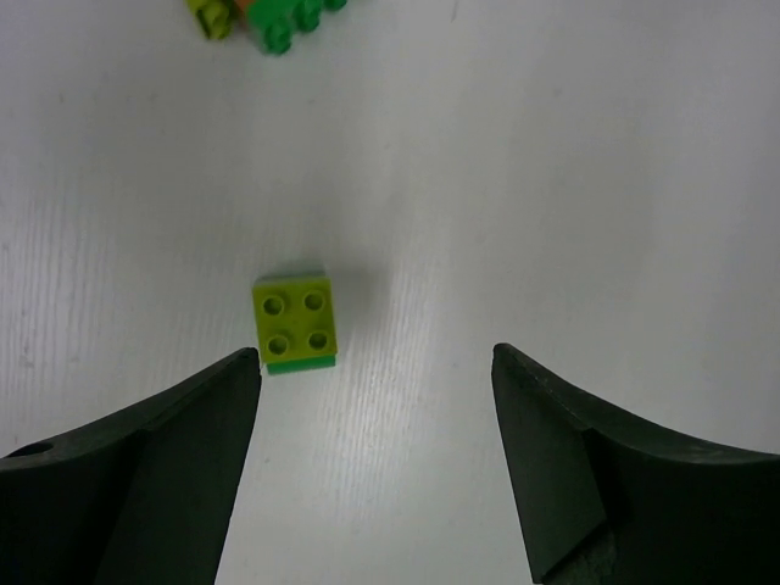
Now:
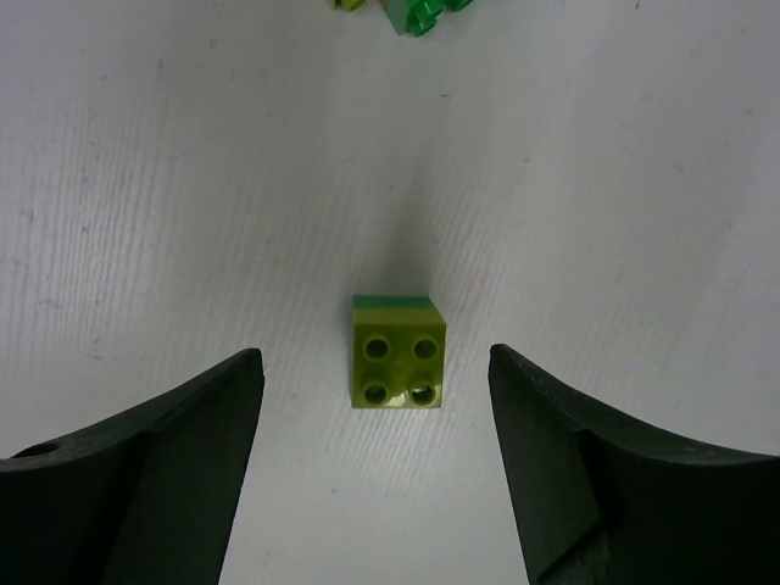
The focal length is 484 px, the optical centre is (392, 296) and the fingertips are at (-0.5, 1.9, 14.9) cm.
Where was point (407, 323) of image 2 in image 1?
[296, 283]
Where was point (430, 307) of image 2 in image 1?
[321, 275]
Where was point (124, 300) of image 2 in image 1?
[49, 307]
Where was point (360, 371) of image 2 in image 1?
[262, 328]
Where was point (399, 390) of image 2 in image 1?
[297, 340]
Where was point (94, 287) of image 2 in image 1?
[19, 297]
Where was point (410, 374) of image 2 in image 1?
[304, 326]
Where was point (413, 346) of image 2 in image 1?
[303, 301]
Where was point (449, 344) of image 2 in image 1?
[338, 300]
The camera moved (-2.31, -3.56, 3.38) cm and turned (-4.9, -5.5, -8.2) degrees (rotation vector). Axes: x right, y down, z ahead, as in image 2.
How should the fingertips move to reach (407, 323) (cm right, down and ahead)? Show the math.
In image 1: (296, 283)
Lens distortion: small
Without the rotation = (296, 283) rotated by (4.9, 5.5, 8.2) degrees = (349, 232)
Disparity in y = 232 - 323 = -91 px
Pixels from centre = 232 - 296 = -64 px
Depth = (focal length * move down - pixels from centre * move ahead) / disparity = (484 * (-3.56) - (-64) * 3.38) / (-91) = (-1723.04 - (-216.32)) / (-91) = -1506.72 / (-91) = 16.6 cm
Right of the camera = (x - centre x) * depth / focal length = (407 - 392) * 16.6 / 484 = 0.5 cm
Down from the camera = (y - centre y) * depth / focal length = (323 - 296) * 16.6 / 484 = 0.9 cm
Offset = (right, down, depth) - fingertips = (0.5, 0.9, 16.6) - (-0.5, 1.9, 14.9) = (1.0, -1.0, 1.7) cm
Between the fingers? no
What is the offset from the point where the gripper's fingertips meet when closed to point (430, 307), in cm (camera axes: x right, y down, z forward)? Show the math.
In image 1: (321, 275)
Lens distortion: small
Without the rotation = (321, 275) rotated by (4.9, 5.5, 8.2) degrees = (374, 227)
Disparity in y = 227 - 307 = -80 px
Pixels from centre = 227 - 296 = -69 px
Depth = (focal length * move down - pixels from centre * move ahead) / disparity = (484 * (-3.56) - (-69) * 3.38) / (-80) = (-1723.04 - (-233.22)) / (-80) = -1489.82 / (-80) = 18.6 cm
Right of the camera = (x - centre x) * depth / focal length = (430 - 392) * 18.6 / 484 = 1.5 cm
Down from the camera = (y - centre y) * depth / focal length = (307 - 296) * 18.6 / 484 = 0.4 cm
Offset = (right, down, depth) - fingertips = (1.5, 0.4, 18.6) - (-0.5, 1.9, 14.9) = (2.0, -1.5, 3.7) cm
Between the fingers? no
